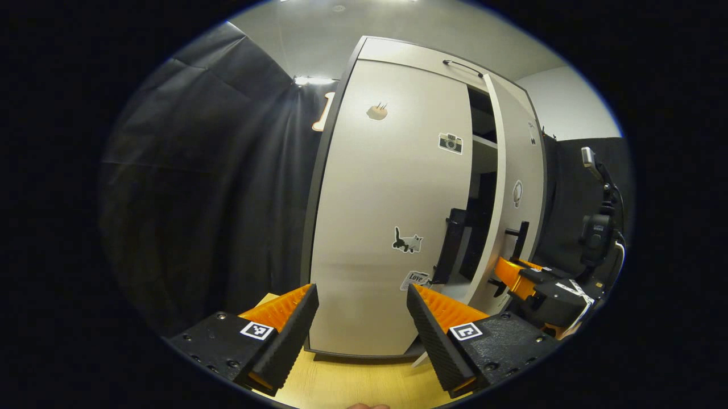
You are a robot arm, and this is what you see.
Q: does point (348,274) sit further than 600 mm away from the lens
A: nope
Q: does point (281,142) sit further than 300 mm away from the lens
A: yep
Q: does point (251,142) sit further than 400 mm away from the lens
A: yep
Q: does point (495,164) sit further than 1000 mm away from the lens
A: nope
